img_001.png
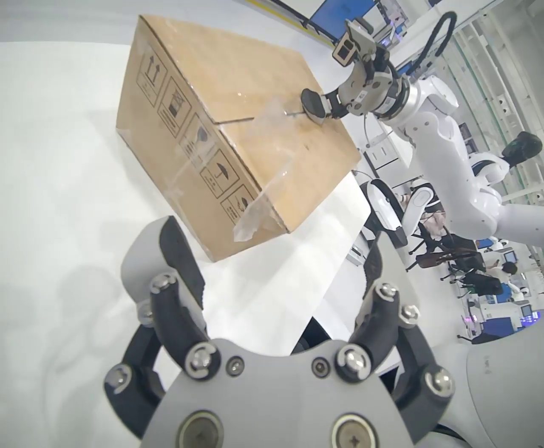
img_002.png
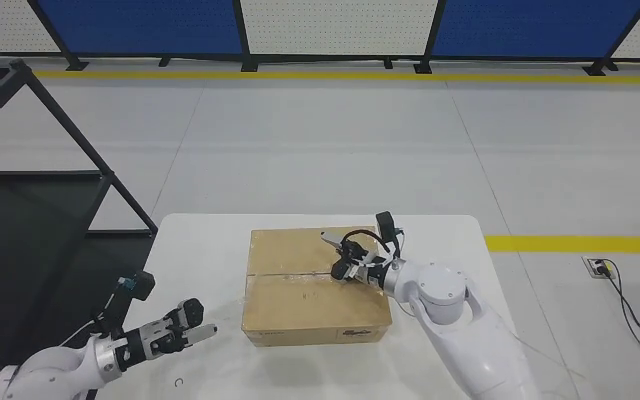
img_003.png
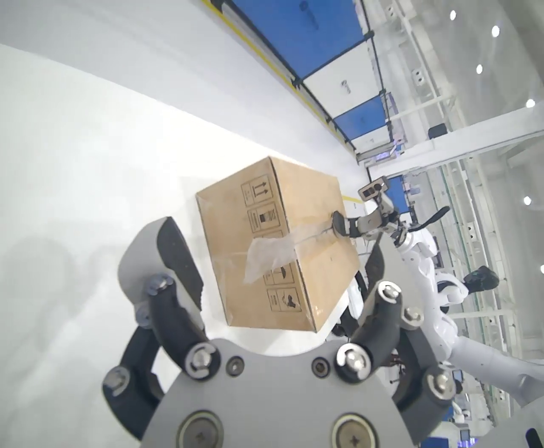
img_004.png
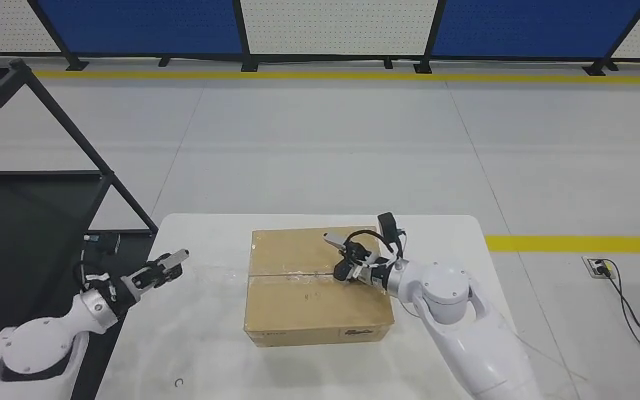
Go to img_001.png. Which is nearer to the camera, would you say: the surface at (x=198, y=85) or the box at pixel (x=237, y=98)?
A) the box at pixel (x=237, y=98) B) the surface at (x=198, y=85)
B) the surface at (x=198, y=85)
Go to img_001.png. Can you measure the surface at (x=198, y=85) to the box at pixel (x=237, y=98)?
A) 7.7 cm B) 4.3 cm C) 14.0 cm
B) 4.3 cm
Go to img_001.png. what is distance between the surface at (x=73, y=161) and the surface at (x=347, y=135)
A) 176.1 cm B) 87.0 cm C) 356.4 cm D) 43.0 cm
D) 43.0 cm
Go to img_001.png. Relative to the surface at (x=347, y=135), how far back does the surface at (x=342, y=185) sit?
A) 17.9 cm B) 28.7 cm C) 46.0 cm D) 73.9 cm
B) 28.7 cm
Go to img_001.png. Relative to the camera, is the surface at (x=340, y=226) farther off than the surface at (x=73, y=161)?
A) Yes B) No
A) Yes
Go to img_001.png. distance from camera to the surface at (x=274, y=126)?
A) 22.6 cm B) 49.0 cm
A) 22.6 cm
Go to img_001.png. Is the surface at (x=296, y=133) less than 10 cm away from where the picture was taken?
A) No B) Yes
A) No
